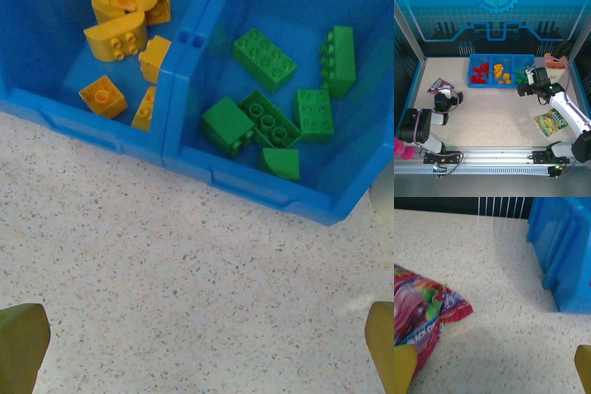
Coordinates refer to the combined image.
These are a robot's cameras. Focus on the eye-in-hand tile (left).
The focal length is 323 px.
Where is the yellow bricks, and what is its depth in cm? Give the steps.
Position in the image: (114, 37)
Edges: (91, 49), (146, 28)
Size in the image = √((146 − 91)² + (49 − 28)²) = 59 px
Actual size ≈ 5.9 cm
Distance = focal length × actual size ÷ size in the image = 323 × 5.9 ÷ 59 = 32.3 cm
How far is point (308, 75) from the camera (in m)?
0.341
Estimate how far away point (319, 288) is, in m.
0.286
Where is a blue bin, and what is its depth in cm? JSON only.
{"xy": [102, 132], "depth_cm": 26.0}
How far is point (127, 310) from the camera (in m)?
0.276
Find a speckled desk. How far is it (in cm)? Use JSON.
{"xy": [144, 262], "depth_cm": 28.7}
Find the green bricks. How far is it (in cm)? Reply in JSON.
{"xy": [266, 115], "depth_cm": 31.4}
